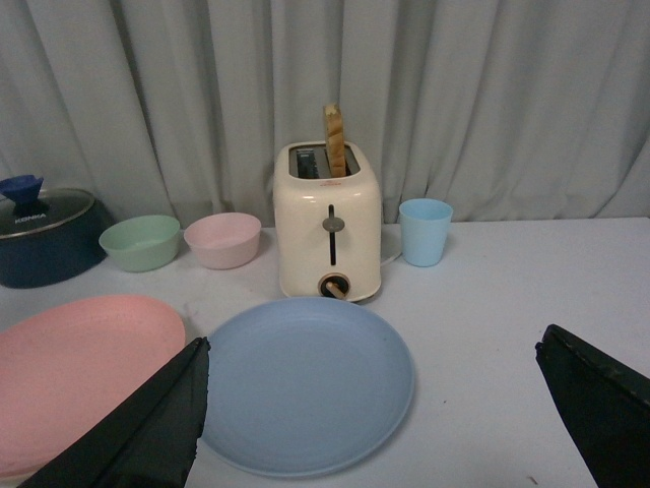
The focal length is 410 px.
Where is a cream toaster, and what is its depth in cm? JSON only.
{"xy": [328, 216], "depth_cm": 45.3}
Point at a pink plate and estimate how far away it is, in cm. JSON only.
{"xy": [73, 360], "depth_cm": 45.6}
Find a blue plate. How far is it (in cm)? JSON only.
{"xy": [312, 380], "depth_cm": 42.2}
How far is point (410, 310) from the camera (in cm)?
52.3
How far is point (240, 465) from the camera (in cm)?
33.3
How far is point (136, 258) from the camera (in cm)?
60.0
